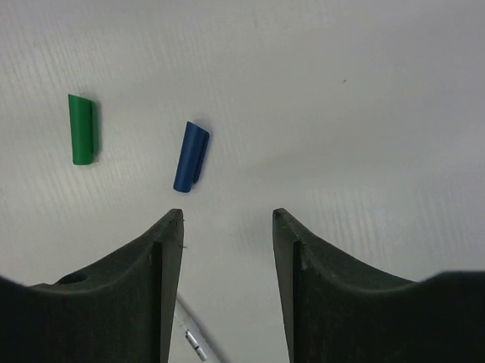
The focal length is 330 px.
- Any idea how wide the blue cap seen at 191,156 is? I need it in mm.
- Approximately 14 mm.
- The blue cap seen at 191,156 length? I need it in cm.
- Somewhere around 4.0 cm.
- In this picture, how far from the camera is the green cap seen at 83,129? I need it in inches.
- 7.7 in or so.
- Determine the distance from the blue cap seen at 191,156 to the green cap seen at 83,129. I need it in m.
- Estimated: 0.066 m.
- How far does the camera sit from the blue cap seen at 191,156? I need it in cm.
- Looks like 19.5 cm.
